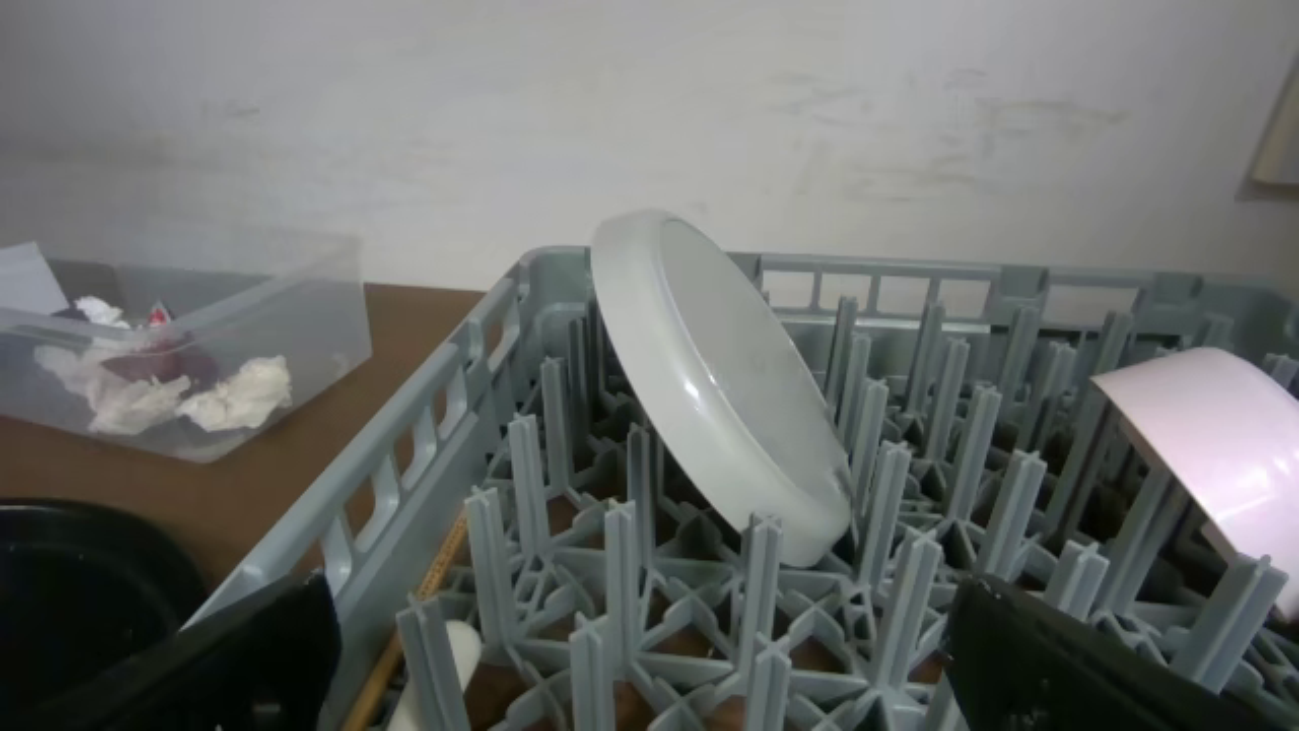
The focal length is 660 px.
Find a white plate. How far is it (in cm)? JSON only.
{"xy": [719, 376], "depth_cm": 24.3}
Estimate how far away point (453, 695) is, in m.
0.22
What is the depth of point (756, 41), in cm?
51.6
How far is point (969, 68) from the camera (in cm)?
49.5
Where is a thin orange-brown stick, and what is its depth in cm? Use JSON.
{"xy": [380, 677], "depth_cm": 26.1}
